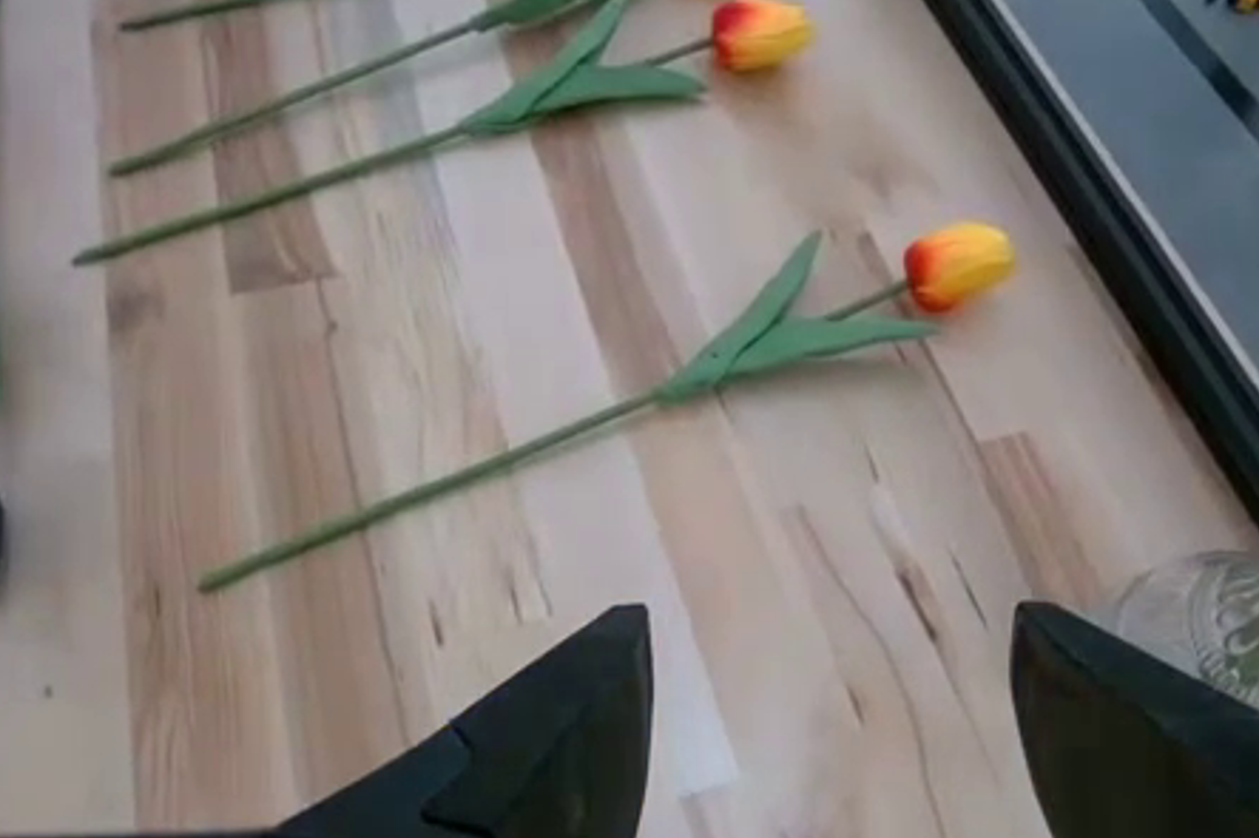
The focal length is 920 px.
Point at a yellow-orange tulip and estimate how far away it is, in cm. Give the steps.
Position in the image: (757, 26)
Edges: (714, 34), (811, 34)
Size in pixels = 811 - 714 = 97 px
Actual size ≈ 4.6 cm
Depth = focal length · actual size / size in pixels = 920 · 4.6 / 97 = 43.6 cm
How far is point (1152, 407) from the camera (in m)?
0.38
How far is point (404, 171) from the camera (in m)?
0.40
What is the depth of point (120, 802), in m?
0.27
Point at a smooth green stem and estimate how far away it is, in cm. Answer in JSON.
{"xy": [493, 467], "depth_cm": 33.3}
